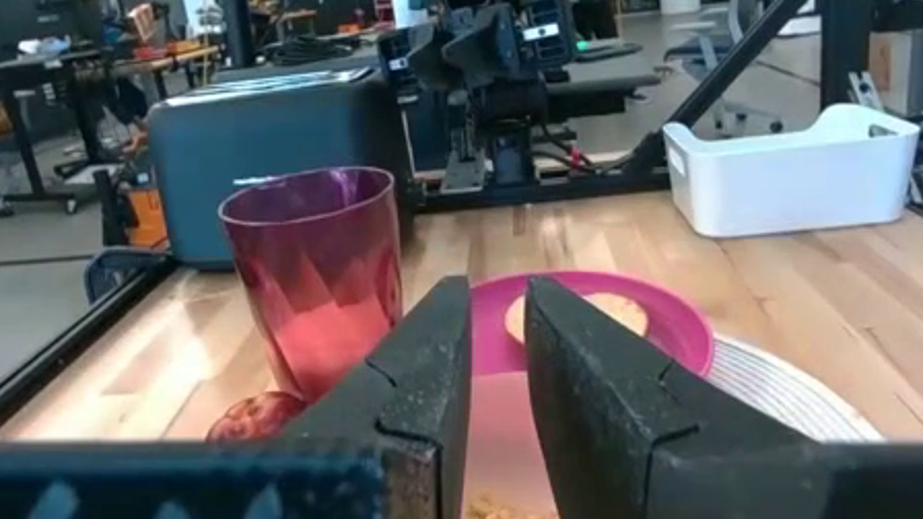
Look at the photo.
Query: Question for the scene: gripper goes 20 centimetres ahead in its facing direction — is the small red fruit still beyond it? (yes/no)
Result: No
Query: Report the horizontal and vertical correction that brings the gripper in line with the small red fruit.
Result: Slide 9.7 centimetres left and 15.6 centimetres down.
